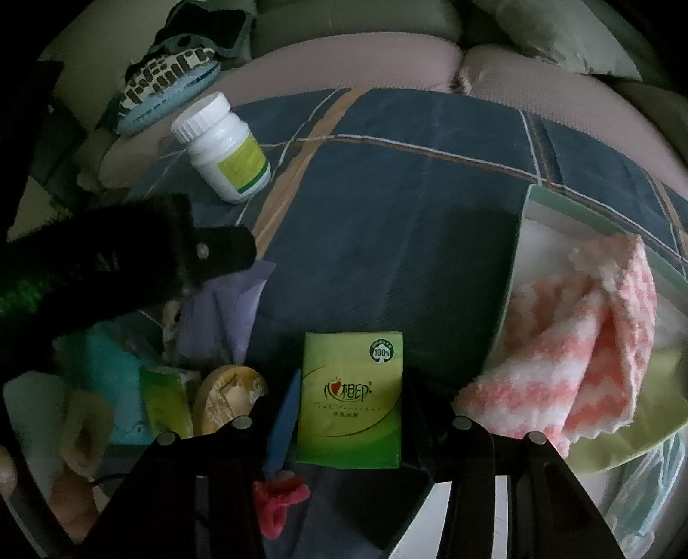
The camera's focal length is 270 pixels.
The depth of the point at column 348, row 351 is 11 cm.
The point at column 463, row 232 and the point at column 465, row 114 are 16 cm apart.
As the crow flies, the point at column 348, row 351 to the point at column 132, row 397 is 14 cm.
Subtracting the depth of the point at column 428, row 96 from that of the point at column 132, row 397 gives -11 cm.
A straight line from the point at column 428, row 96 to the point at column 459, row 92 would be 13 cm long.
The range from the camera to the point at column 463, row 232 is 15 cm.
